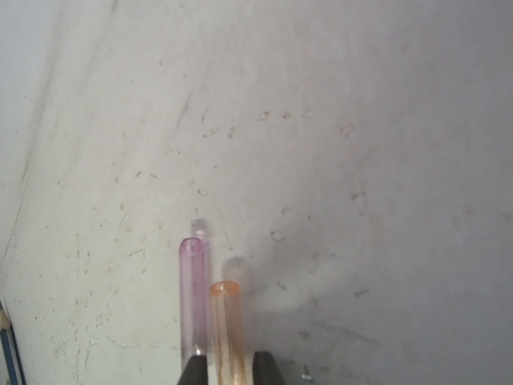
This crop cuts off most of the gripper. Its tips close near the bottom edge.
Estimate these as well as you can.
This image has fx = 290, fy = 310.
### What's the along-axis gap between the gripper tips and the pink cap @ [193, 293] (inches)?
0.7 inches forward.

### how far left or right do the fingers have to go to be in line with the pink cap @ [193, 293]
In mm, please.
Best guess: 13 millimeters left.

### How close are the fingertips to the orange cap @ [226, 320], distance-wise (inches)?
Around 0.6 inches to the orange cap @ [226, 320].

